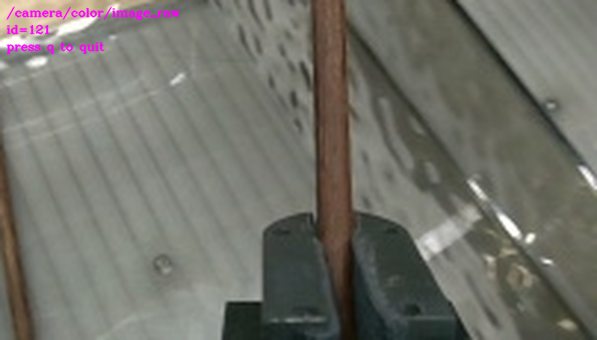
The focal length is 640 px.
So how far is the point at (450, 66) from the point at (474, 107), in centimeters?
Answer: 1.7
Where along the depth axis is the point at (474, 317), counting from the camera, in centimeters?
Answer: 19.6
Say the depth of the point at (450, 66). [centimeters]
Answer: 22.4
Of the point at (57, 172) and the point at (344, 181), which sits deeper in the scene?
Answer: point at (57, 172)
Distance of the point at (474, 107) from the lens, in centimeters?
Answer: 21.9
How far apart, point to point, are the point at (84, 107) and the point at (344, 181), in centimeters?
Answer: 18.5
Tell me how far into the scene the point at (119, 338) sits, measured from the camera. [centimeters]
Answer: 21.3
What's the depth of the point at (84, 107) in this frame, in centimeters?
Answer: 26.2
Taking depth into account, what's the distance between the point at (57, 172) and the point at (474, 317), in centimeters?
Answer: 16.1
